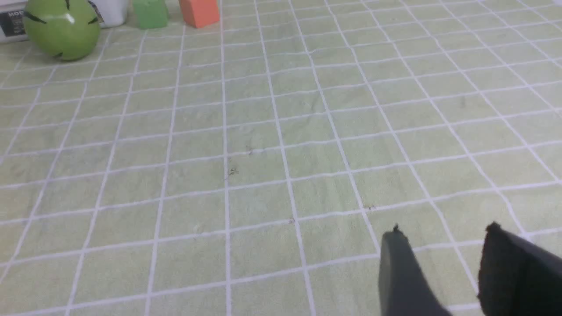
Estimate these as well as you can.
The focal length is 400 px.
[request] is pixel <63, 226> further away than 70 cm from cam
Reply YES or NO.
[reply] NO.
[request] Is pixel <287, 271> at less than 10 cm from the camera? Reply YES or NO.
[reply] NO.
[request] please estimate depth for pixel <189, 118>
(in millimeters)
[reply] 375 mm.
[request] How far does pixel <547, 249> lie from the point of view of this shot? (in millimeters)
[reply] 245 mm.
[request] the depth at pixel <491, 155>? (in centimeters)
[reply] 30.9 cm.
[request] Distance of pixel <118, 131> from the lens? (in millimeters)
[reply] 369 mm.
